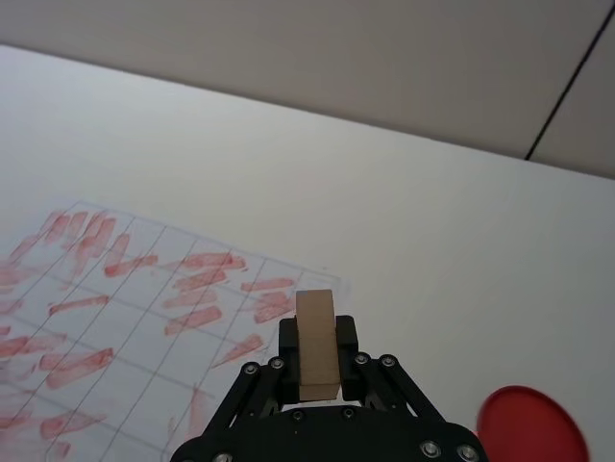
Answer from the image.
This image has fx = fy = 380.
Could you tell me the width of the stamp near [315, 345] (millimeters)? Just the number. 16
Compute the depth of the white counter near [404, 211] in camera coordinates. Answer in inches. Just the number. 13.9
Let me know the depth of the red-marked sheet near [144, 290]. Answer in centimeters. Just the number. 30.9
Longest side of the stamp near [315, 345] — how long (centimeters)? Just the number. 4.6
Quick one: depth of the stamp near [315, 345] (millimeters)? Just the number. 158
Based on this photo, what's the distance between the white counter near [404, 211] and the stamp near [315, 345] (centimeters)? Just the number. 22.4
